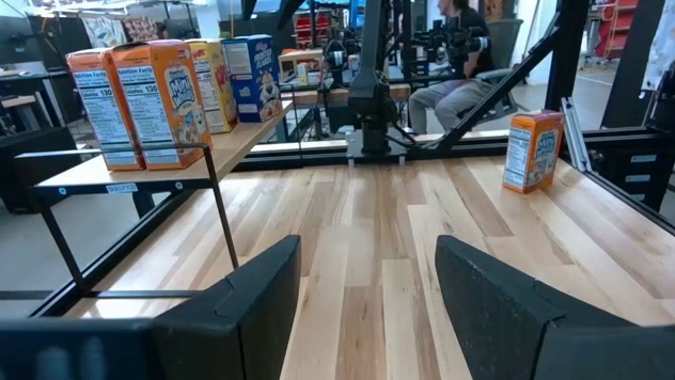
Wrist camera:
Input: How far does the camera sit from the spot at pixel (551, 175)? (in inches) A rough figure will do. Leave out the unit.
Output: 22
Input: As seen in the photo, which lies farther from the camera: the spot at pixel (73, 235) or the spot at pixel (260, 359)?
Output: spot at pixel (73, 235)
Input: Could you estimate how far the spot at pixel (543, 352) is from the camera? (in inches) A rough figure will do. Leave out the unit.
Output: 2
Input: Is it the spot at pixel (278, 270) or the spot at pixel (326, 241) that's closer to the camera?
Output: spot at pixel (278, 270)
